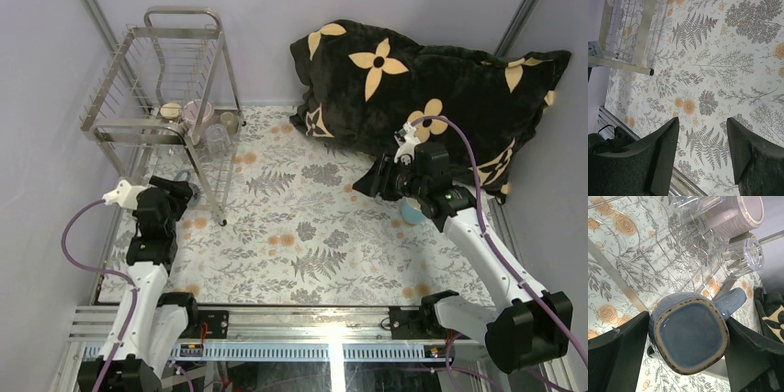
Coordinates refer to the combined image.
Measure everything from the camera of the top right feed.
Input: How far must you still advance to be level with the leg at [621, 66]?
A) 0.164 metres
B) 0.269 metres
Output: B)
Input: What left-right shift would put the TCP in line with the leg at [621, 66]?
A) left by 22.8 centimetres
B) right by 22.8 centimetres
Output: A)
